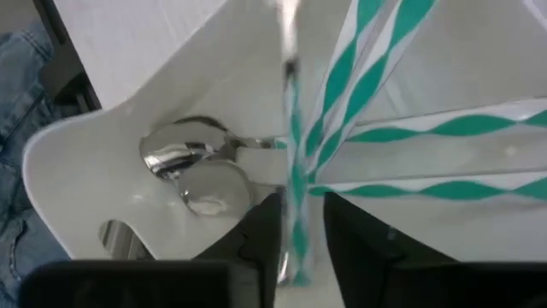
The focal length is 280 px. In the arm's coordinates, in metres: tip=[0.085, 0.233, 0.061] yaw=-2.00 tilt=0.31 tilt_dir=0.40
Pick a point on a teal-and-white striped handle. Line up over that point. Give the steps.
Teal-and-white striped handle: pixel (294, 185)
Spot straight below the gripper: (311, 180)
Error right in the image ≈ -0.007 m
Error up in the image ≈ -0.001 m
Image right, in the arm's axes = (cos(yaw), sin(yaw)) = (cos(-2.00), sin(-2.00)) = (-0.416, -0.909)
Image up, in the arm's axes = (-sin(yaw), cos(yaw)) = (0.909, -0.416)
Move = error right × image right + error up × image up = -0.007 × (-0.416, -0.909) + (-0.001) × (0.909, -0.416) = (0.002, 0.007) m
Goal = tip + move = (0.085, 0.233) + (0.002, 0.007) = (0.087, 0.240) m
Distance to move = √(0.002² + 0.007²) = 0.007 m
Lined up to begin with (within 0.02 m)? 0.007 < 0.02, so yes
